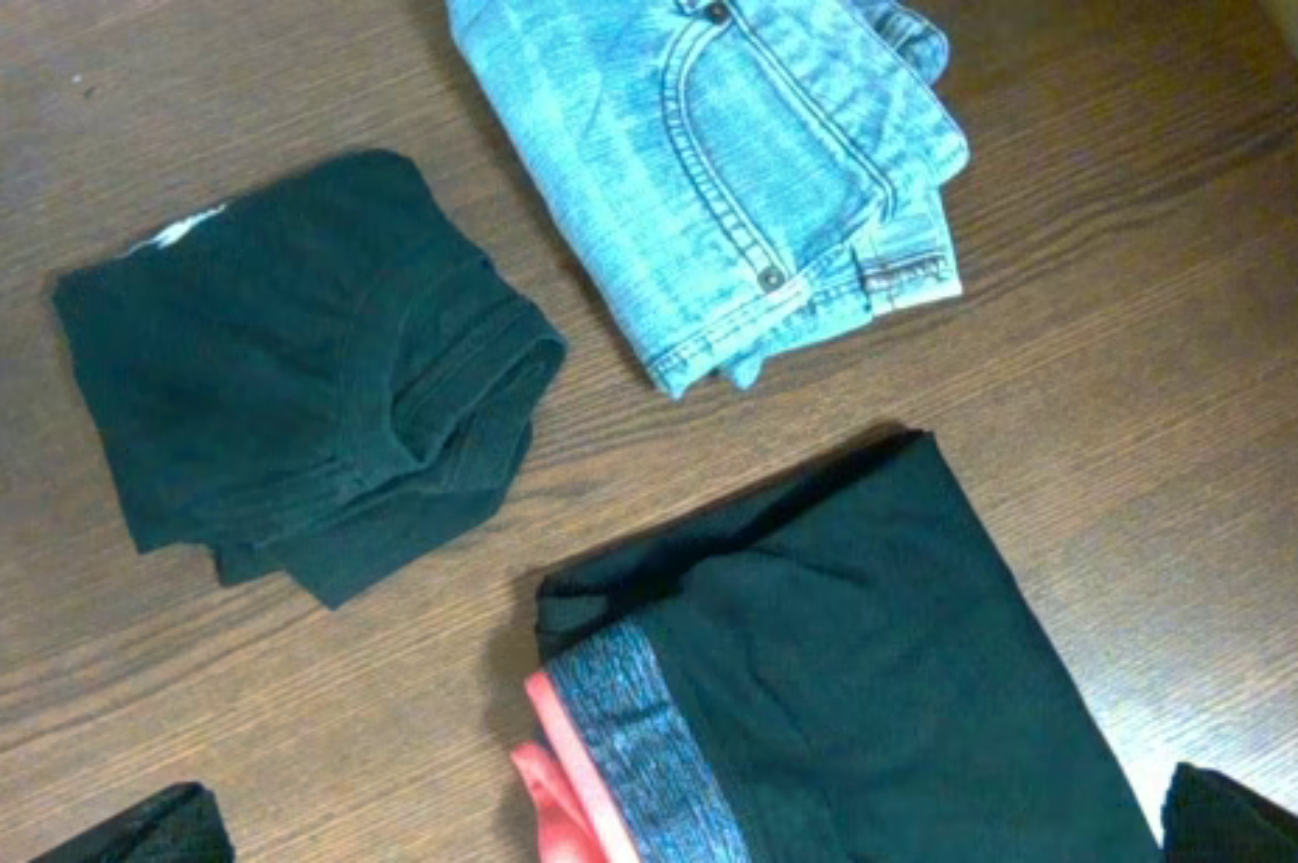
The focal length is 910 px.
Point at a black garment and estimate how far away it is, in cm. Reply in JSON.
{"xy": [315, 354], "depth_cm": 33.7}
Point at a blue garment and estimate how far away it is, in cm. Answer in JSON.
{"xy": [738, 138], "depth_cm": 35.1}
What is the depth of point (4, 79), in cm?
38.9
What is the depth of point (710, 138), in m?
0.351
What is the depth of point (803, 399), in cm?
37.6
